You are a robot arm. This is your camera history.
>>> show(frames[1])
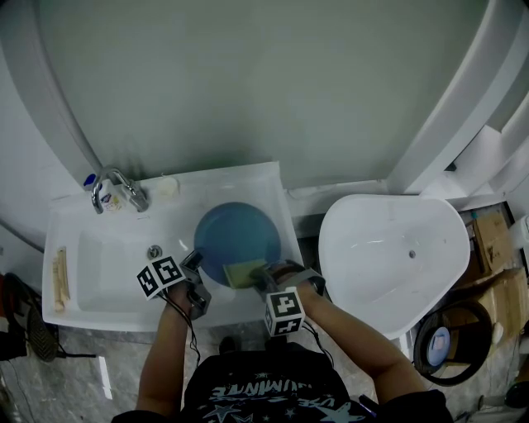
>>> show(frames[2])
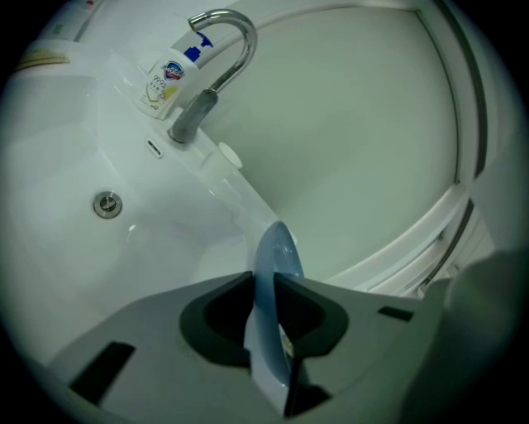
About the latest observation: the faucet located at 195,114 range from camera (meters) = 0.16
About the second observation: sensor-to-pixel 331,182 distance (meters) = 0.50
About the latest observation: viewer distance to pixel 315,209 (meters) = 0.58
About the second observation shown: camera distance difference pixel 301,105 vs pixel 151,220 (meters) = 0.13
